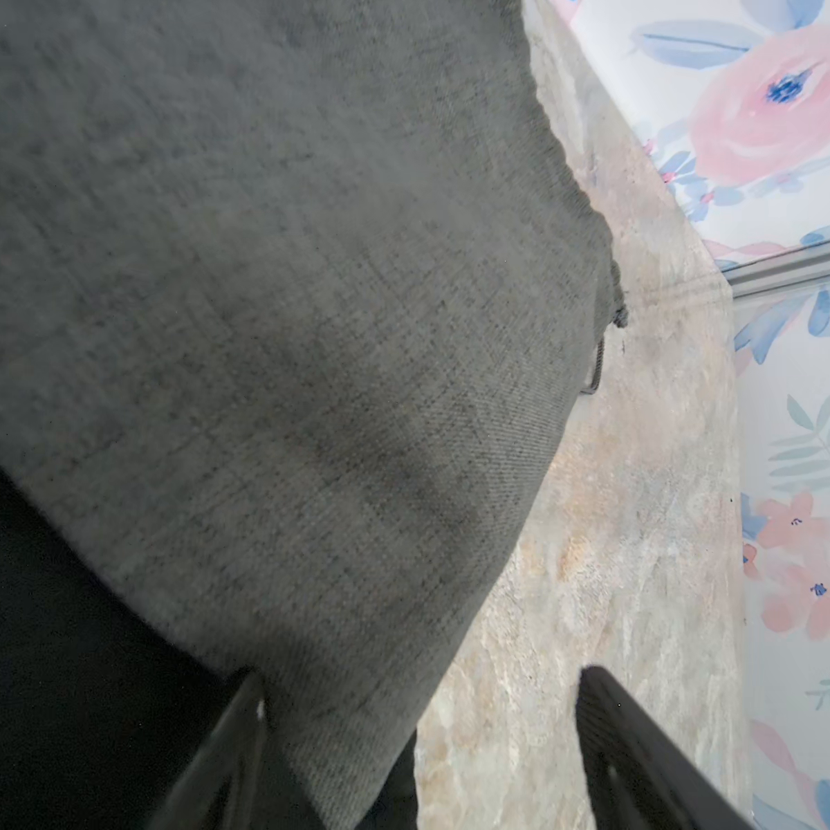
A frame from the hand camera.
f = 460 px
* **camera-to-coarse woven grey pouch located at (227, 243) distance (centimeters):** 8.9
* **pre-approach TCP alignment for the coarse woven grey pouch located at (227, 243) (centimeters; use signs: + is left and up):** (+3.8, +7.6)
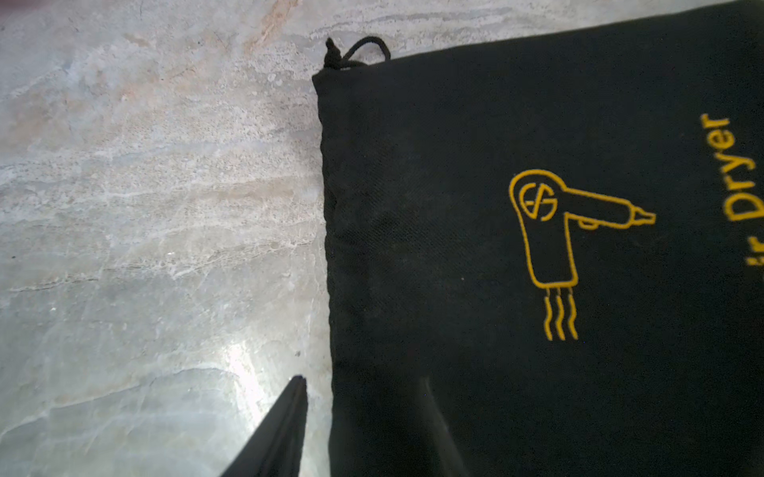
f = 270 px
* **camera-to-black drawstring pouch located at (545, 177) distance (centimeters):** 12.2
* **pre-approach TCP alignment for the black drawstring pouch located at (545, 177) (centimeters; use signs: + is left and up):** (-8.1, +5.7)
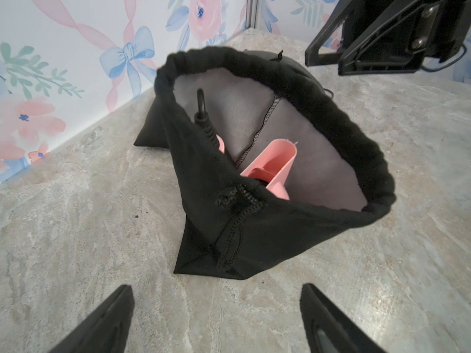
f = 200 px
* **camera-to-pink hair dryer located at (269, 168) distance (centimeters):** 16.9
* **pre-approach TCP alignment for the pink hair dryer located at (269, 168) (centimeters; count left and up as positive):** (-4.5, +2.0)
